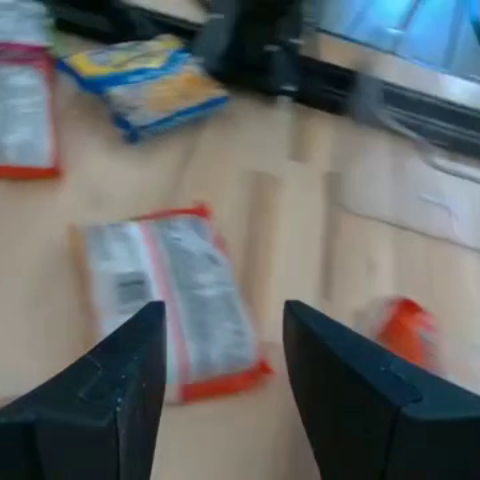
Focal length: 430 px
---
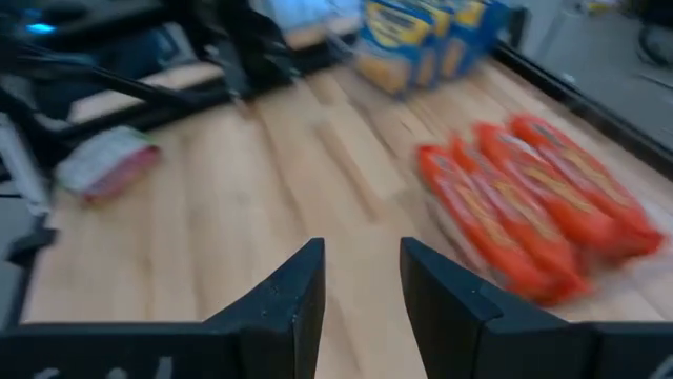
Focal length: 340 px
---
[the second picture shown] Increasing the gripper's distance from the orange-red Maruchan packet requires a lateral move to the left.
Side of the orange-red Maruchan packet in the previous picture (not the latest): left.
